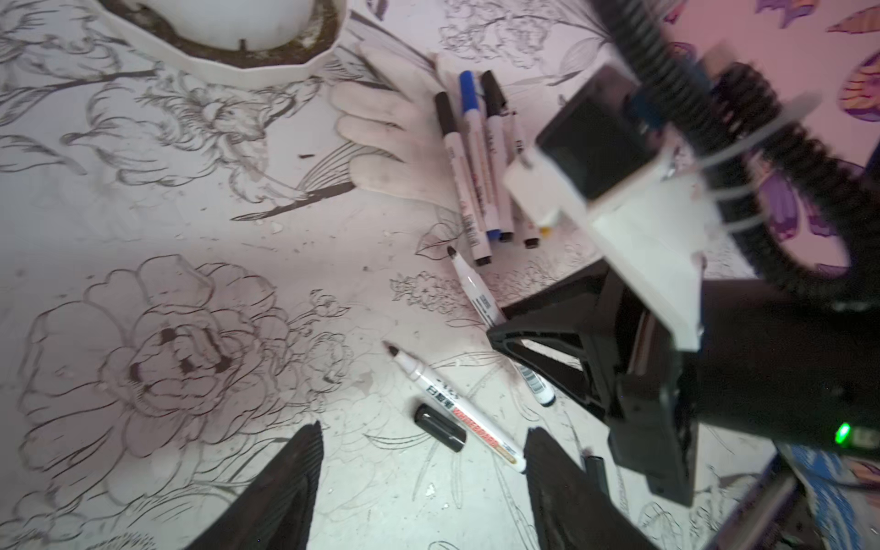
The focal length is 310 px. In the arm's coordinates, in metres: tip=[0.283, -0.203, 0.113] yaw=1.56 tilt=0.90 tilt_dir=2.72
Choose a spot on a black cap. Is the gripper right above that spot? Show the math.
Black cap: pixel (440, 428)
Going straight down, the gripper lands at: (347, 416)
Offset right in the image: about 0.056 m
Offset up in the image: about -0.008 m
Image right, in the arm's axes = (cos(yaw), sin(yaw)) = (cos(1.56), sin(1.56)) = (0.011, 1.000)
Image up, in the arm's axes = (-sin(yaw), cos(yaw)) = (-1.000, 0.011)
Move = offset right * image right + offset up * image up = 0.056 * (0.011, 1.000) + (-0.008) * (-1.000, 0.011) = (0.009, 0.056) m
Goal = tip + move = (0.283, -0.203) + (0.009, 0.056) = (0.292, -0.147) m
Distance to move = sqrt(0.009^2 + 0.056^2) = 0.057 m
Lined up (within 0.02 m)? 0.057 >= 0.02, so no
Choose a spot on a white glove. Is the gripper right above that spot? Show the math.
White glove: pixel (396, 142)
Going straight down, the gripper lands at: (347, 416)
Offset right in the image: about 0.018 m
Offset up in the image: about 0.176 m
Image right, in the arm's axes = (cos(yaw), sin(yaw)) = (cos(1.56), sin(1.56)) = (0.011, 1.000)
Image up, in the arm's axes = (-sin(yaw), cos(yaw)) = (-1.000, 0.011)
Move = offset right * image right + offset up * image up = 0.018 * (0.011, 1.000) + 0.176 * (-1.000, 0.011) = (-0.176, 0.020) m
Goal = tip + move = (0.283, -0.203) + (-0.176, 0.020) = (0.107, -0.183) m
Distance to move = sqrt((-0.176)^2 + 0.020^2) = 0.177 m
Lined up (within 0.02 m)? 0.177 >= 0.02, so no
